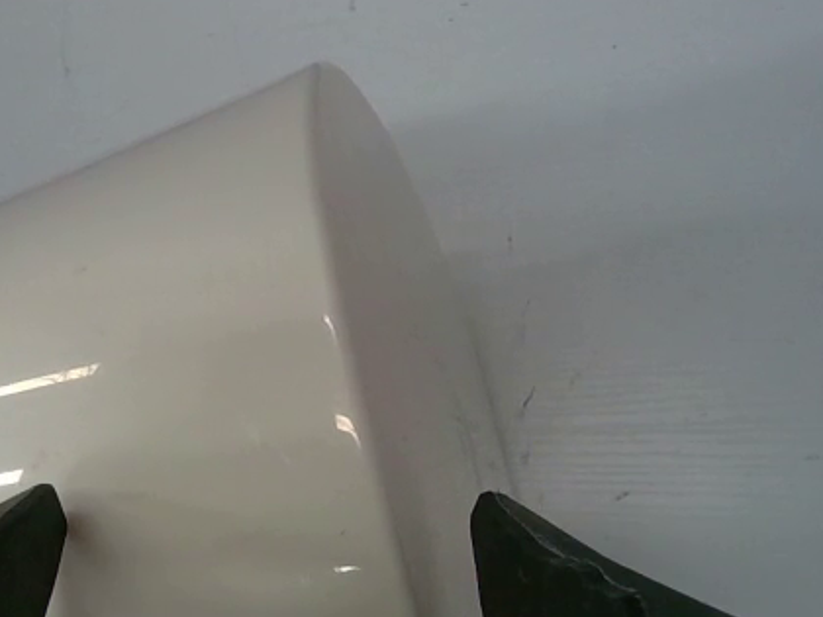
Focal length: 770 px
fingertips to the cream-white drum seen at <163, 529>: 20 millimetres
